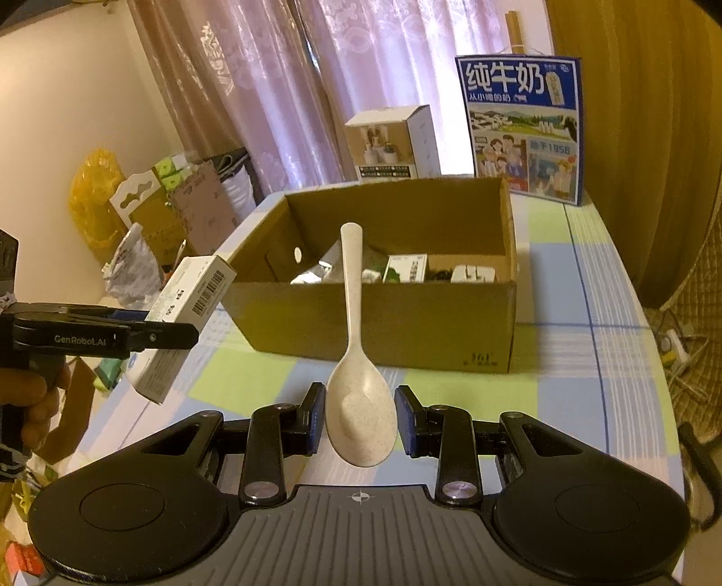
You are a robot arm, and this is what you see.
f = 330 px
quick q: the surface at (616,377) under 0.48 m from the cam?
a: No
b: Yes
b
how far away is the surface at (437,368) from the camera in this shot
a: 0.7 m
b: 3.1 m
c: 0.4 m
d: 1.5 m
c
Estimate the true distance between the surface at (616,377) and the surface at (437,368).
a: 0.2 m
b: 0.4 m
a
